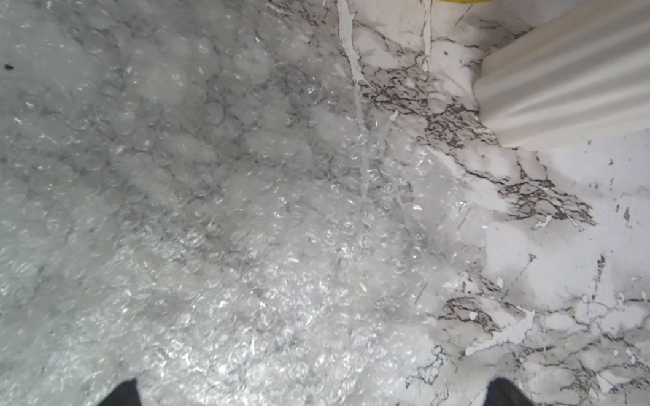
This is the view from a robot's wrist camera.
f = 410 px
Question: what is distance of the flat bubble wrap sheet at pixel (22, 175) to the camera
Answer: about 16.0 cm

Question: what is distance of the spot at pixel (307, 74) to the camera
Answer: about 19.8 cm

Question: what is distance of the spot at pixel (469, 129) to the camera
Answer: about 22.7 cm

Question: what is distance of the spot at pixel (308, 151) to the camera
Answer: about 19.8 cm

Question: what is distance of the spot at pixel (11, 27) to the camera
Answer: about 15.8 cm

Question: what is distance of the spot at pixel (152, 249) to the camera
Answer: about 17.5 cm

